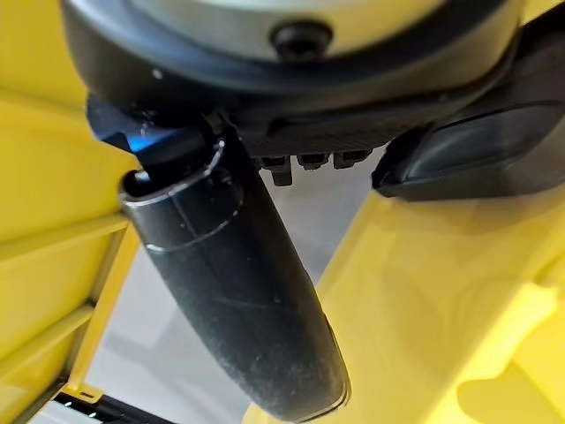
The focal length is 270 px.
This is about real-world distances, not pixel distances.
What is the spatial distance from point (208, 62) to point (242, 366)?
0.072 metres

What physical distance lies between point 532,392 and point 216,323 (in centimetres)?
16.3

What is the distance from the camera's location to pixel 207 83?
4.9 cm

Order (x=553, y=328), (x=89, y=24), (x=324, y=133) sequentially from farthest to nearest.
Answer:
(x=553, y=328) > (x=324, y=133) > (x=89, y=24)

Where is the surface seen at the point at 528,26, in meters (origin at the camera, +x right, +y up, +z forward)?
(0.151, 0.118, 0.157)

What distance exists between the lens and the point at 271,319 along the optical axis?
0.065m

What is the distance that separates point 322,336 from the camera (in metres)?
0.077

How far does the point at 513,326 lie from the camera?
15.2 centimetres

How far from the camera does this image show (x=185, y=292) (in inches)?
2.41

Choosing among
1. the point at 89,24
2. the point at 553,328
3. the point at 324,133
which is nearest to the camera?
the point at 89,24

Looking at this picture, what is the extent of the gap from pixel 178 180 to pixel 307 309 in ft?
0.150

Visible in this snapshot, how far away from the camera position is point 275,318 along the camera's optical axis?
0.215 ft

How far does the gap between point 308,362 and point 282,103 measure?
68 millimetres

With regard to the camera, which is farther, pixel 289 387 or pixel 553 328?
pixel 553 328

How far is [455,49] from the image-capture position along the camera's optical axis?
1.91 inches

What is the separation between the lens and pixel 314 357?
0.077 metres

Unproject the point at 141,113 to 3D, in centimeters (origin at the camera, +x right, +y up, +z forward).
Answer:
(-2.9, 2.2, 5.5)

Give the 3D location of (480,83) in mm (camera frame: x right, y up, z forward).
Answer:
(46, 31, 61)

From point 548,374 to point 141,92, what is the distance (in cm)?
19.6

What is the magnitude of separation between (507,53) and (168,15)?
0.260 feet

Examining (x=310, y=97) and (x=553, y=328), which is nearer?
(x=310, y=97)

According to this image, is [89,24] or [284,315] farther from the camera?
[284,315]

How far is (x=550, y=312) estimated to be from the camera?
0.135m
